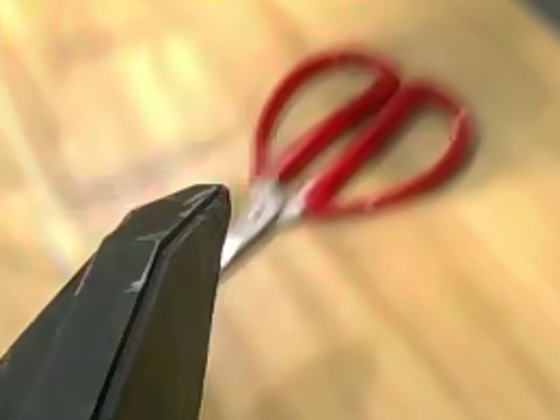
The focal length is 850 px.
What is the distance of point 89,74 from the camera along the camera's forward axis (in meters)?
0.416

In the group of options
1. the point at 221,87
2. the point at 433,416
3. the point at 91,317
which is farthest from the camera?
the point at 221,87

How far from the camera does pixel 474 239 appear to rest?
33.4 centimetres

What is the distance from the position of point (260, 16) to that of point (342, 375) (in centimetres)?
20.2

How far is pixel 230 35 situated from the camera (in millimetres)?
423

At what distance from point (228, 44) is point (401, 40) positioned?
0.084 metres

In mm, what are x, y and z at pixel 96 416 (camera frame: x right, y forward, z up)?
(-17, 85, -19)

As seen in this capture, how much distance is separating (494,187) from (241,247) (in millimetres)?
106

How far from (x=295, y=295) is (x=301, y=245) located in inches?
0.91

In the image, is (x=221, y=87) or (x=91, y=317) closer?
(x=91, y=317)

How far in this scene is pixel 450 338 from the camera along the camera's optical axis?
0.308 meters

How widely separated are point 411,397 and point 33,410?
0.226m

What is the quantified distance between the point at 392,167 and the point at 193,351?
0.259m

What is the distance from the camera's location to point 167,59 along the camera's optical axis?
41.7 centimetres

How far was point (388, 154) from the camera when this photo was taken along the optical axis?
0.367 meters

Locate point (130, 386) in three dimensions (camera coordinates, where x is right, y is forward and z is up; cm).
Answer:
(-1.5, 9.1, -1.8)

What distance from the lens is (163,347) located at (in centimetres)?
10.2

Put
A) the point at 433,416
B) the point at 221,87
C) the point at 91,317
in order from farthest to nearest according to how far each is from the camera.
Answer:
the point at 221,87 → the point at 433,416 → the point at 91,317

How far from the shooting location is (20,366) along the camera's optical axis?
0.300 ft

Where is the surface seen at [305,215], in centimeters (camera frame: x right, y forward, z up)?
(1.2, 35.2, -0.2)

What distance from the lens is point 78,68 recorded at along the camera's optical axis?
1.376 feet
